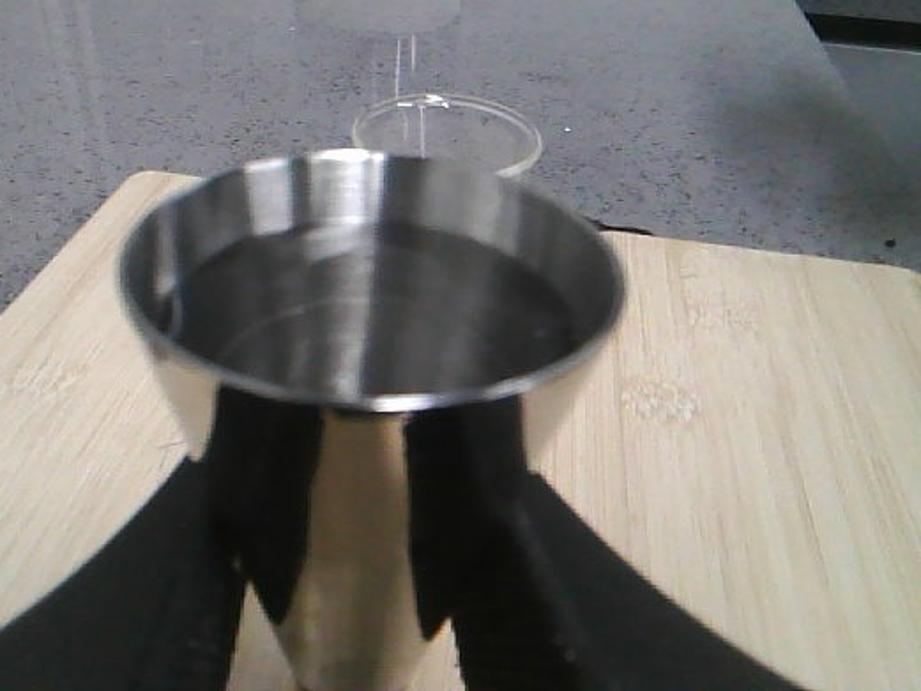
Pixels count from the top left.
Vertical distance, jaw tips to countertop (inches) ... 4
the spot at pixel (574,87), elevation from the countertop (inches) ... 0
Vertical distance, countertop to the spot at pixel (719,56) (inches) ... 0
